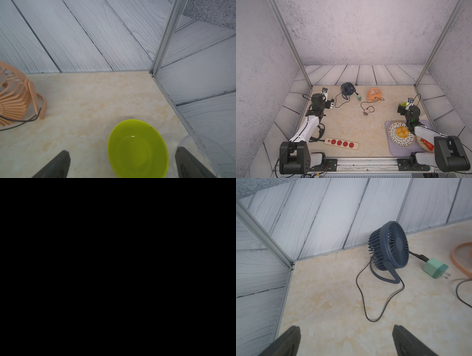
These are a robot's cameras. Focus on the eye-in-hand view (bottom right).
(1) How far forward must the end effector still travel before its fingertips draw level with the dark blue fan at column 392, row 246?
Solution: The dark blue fan at column 392, row 246: 0.202 m.
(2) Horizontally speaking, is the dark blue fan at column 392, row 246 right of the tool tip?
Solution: Yes
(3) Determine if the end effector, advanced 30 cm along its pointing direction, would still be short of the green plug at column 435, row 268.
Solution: No
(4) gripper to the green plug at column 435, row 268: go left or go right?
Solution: Easy: right.
